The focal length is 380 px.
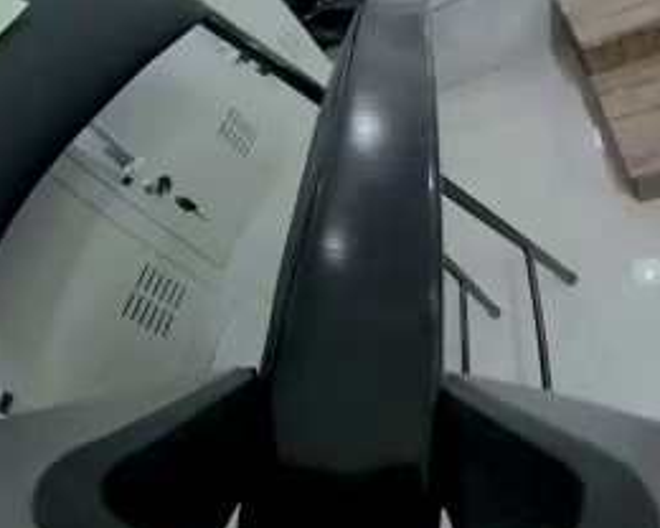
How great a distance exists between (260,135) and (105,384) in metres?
0.42

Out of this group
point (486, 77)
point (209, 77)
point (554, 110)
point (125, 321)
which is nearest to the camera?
point (125, 321)

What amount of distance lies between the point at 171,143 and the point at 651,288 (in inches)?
32.85

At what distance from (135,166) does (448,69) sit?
1.12m

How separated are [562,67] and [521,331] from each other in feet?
2.65

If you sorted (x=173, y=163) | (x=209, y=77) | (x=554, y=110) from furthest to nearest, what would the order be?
(x=554, y=110) → (x=209, y=77) → (x=173, y=163)

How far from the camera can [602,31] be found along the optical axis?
0.66 m

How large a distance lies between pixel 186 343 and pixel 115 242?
0.14m

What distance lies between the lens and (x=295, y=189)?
25.42 inches

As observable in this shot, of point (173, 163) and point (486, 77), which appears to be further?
point (486, 77)

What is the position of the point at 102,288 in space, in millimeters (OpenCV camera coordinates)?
(-239, 32, 378)

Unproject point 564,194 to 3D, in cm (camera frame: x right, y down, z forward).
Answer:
(54.1, -14.4, 78.1)

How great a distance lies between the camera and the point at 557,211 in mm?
777

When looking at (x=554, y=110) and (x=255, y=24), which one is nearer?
(x=255, y=24)

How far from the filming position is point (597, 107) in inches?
31.53

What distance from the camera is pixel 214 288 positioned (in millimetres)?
493

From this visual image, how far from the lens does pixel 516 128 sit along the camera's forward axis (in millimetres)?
954

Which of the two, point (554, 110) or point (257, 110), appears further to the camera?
point (554, 110)

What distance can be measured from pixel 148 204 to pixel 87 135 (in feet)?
0.35

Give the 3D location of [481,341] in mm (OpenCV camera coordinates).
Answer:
(309, 167, 767)

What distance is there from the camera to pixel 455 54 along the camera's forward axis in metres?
1.10

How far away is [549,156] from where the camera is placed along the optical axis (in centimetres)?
84.9

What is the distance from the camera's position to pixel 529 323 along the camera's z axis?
0.72m
